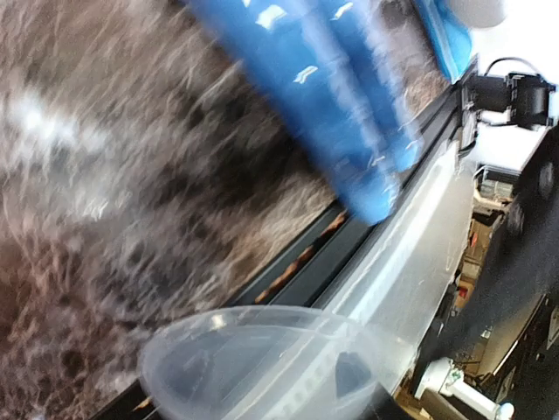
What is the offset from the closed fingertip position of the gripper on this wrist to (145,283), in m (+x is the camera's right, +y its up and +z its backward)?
(-0.040, 0.032, 0.010)

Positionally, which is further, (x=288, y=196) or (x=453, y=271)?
(x=453, y=271)

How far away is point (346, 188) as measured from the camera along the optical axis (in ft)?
0.41

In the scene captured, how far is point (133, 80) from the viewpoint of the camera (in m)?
0.07

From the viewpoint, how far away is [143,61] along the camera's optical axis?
0.07 meters

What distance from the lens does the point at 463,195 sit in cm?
49.5

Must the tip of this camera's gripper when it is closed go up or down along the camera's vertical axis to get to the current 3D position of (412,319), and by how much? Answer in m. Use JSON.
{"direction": "down", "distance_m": 0.100}

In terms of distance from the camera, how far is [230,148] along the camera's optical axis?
3.73 inches

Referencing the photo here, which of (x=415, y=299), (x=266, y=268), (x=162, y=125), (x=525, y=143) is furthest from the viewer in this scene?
(x=525, y=143)

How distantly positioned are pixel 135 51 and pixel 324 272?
0.14 m

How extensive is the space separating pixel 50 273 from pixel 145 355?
0.143 feet

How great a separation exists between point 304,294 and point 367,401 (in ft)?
0.28

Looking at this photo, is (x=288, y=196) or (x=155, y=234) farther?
(x=288, y=196)

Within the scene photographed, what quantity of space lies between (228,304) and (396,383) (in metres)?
0.52

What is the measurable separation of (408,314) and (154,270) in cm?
34.9

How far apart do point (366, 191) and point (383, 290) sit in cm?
13.6

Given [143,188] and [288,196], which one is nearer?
[143,188]

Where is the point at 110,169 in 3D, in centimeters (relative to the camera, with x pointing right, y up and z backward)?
(-4.1, 1.1, -6.8)

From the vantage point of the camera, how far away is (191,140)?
8.4 cm

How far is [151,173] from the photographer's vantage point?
7.7cm

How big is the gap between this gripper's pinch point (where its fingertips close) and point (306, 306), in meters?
0.06

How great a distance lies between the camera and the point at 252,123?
99 millimetres

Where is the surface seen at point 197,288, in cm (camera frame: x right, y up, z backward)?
(-2.5, -2.6, -9.7)

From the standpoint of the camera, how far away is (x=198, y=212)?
0.300 ft

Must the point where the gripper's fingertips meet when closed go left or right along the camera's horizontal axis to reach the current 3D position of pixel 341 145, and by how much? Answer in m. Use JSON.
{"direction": "right", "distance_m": 0.023}

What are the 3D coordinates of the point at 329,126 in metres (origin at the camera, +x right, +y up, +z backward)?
(0.020, 0.029, -0.100)

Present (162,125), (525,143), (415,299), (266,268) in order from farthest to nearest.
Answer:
(525,143) → (415,299) → (266,268) → (162,125)
